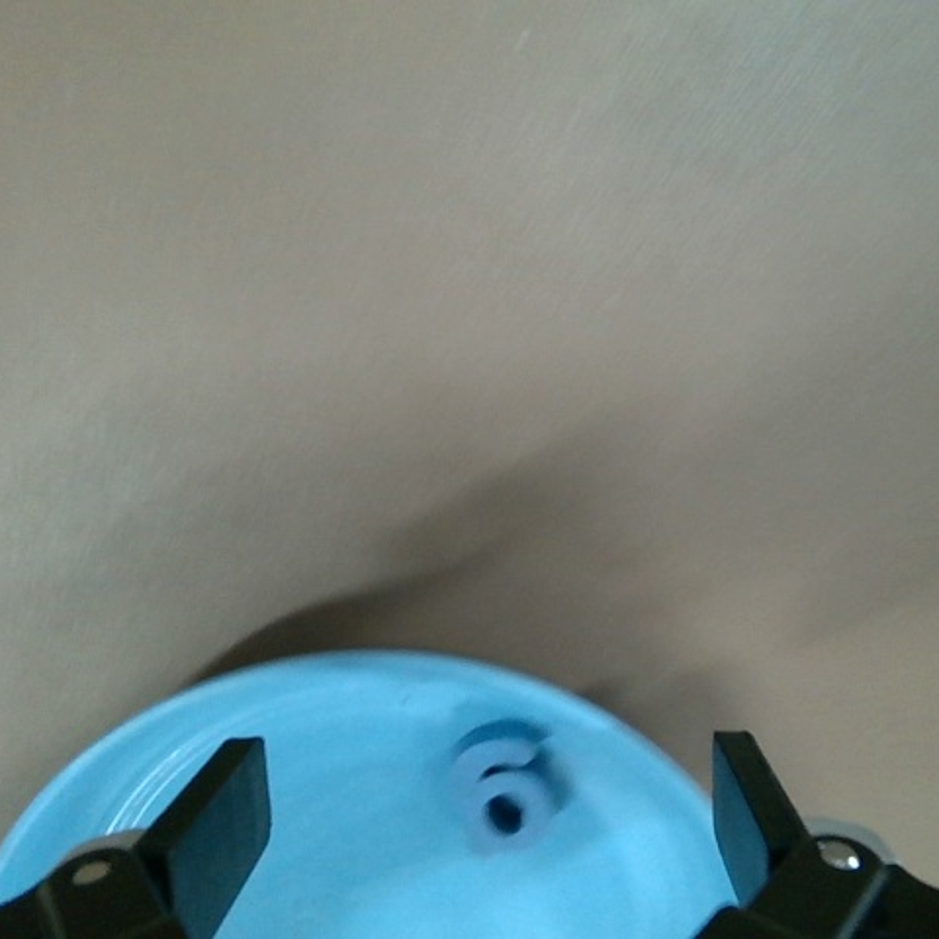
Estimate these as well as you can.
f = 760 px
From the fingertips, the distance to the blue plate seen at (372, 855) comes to 2.6 inches.
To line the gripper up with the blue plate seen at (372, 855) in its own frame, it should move 1.3 inches to the left and 1.9 inches down.
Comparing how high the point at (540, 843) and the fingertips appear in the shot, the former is lower.
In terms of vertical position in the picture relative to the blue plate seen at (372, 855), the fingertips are further up.
